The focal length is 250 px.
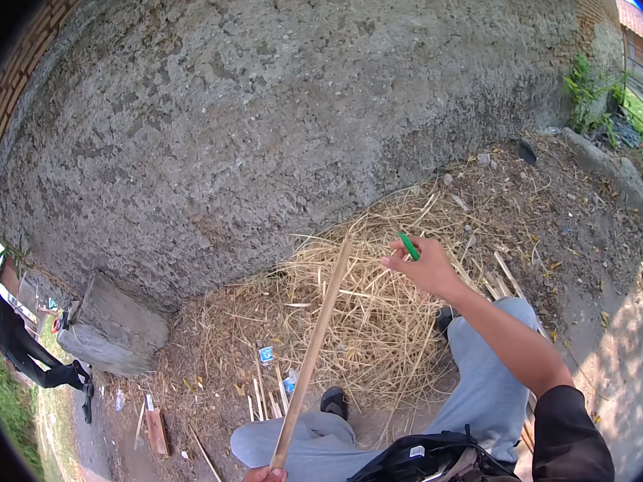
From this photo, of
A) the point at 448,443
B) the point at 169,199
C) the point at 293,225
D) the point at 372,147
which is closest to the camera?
the point at 448,443

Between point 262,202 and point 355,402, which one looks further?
point 262,202

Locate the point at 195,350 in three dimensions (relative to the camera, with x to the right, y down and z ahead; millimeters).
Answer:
(-638, 543, 1041)

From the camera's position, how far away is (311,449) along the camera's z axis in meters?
0.36

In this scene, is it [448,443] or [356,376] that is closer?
[448,443]

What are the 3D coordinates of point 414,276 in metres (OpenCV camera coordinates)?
(0.143, 0.055, 0.364)

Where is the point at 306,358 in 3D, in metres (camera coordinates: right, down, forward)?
(-0.027, 0.196, 0.384)

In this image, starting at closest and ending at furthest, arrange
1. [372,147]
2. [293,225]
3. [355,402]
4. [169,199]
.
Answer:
[355,402] < [169,199] < [372,147] < [293,225]

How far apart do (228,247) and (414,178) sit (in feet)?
3.08

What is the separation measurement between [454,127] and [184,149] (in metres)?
1.18

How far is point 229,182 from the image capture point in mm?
866

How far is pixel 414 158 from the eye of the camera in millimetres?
1060

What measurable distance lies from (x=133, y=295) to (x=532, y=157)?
7.645ft

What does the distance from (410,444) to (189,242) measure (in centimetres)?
106.0

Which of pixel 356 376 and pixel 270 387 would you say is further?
pixel 270 387

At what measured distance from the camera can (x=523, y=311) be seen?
0.31 meters

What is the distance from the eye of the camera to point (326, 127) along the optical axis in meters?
0.84

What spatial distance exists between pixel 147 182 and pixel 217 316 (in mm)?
702

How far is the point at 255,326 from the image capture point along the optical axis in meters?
1.04

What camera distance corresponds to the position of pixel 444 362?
2.337 ft

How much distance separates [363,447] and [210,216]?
3.406 ft

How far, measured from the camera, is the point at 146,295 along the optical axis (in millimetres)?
1073

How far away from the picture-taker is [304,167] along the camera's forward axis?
0.93m
